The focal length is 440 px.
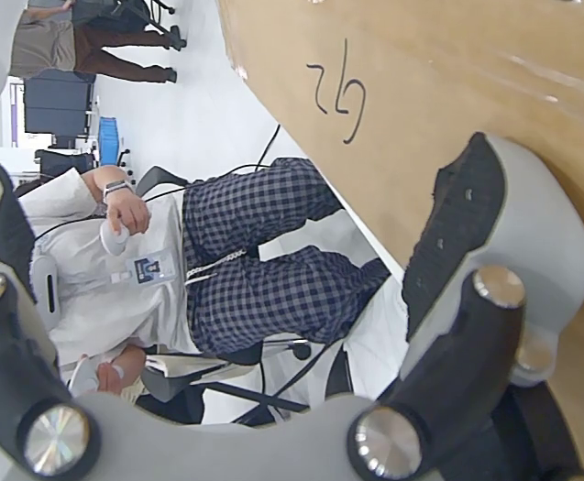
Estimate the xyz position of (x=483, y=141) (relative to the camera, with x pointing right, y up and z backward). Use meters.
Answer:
(0.039, 0.020, -0.093)

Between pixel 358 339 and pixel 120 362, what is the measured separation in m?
0.517

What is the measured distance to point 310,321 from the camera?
0.909m

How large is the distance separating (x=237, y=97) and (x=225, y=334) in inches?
60.02

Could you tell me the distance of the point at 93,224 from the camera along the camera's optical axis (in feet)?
3.239

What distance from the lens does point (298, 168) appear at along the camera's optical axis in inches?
35.64

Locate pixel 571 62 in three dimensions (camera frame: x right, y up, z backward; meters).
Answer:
(0.050, 0.031, -0.077)

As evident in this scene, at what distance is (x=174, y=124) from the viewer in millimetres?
3045

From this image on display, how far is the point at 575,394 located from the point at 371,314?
0.778 meters

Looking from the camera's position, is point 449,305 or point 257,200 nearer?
point 449,305

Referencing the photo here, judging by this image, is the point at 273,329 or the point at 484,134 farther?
the point at 273,329

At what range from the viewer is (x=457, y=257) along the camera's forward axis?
8.9 cm

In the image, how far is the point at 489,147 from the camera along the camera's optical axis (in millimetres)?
91

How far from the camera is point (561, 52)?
0.254 ft

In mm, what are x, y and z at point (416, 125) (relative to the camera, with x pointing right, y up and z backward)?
(35, 32, -125)

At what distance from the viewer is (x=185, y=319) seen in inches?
40.29

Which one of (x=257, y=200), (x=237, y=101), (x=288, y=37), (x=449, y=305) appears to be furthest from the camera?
(x=237, y=101)

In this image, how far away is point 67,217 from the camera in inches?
37.97

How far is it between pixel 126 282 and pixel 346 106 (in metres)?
0.941

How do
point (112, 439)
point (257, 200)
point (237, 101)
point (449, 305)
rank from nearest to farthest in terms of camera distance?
point (112, 439) < point (449, 305) < point (257, 200) < point (237, 101)

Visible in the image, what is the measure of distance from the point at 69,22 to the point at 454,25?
2.866m

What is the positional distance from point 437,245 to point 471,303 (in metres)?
0.020

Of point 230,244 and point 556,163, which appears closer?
point 556,163
